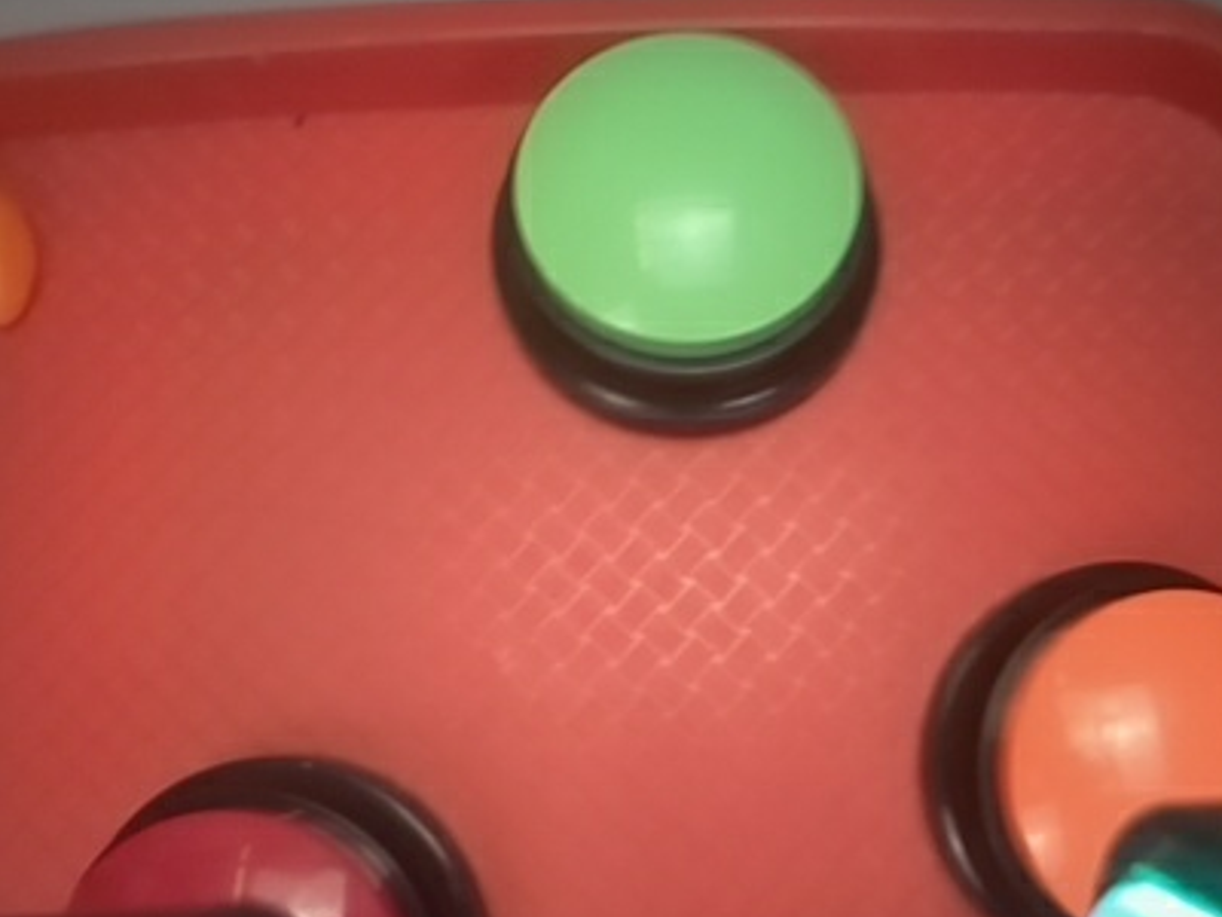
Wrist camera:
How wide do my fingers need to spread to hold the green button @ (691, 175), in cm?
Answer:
roughly 7 centimetres
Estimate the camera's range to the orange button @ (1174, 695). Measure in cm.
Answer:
The orange button @ (1174, 695) sits about 19 centimetres away.
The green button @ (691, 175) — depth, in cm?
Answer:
20 centimetres or so.
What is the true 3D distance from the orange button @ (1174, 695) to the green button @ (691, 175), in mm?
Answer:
approx 137 millimetres
